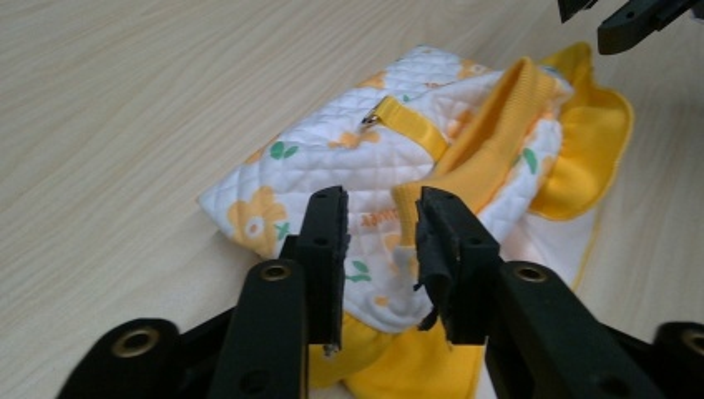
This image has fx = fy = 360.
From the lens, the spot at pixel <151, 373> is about 2.1 inches away.
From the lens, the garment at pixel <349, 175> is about 6.4 inches away.
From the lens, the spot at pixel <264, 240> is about 6.2 inches away.
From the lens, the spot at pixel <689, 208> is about 9.4 inches away.
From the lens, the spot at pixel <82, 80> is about 9.2 inches away.
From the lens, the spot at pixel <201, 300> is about 6.7 inches away.
